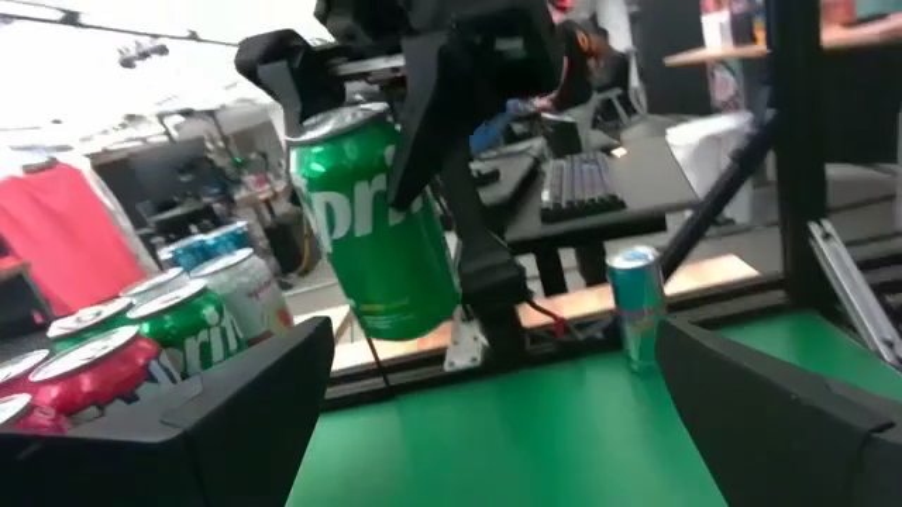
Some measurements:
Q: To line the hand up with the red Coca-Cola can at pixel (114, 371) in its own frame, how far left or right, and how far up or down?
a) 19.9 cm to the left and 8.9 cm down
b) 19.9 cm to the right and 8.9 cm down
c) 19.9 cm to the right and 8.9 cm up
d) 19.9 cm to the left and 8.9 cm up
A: a) 19.9 cm to the left and 8.9 cm down
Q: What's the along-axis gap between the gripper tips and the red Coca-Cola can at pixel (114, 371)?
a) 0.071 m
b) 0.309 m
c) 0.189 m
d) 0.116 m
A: d) 0.116 m
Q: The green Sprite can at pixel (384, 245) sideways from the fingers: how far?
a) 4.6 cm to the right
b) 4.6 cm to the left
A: b) 4.6 cm to the left
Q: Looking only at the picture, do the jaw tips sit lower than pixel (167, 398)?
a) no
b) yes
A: a) no
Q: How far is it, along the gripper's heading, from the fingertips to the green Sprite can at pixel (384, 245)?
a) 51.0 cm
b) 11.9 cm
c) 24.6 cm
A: b) 11.9 cm
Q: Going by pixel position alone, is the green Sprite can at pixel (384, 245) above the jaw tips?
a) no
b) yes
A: b) yes
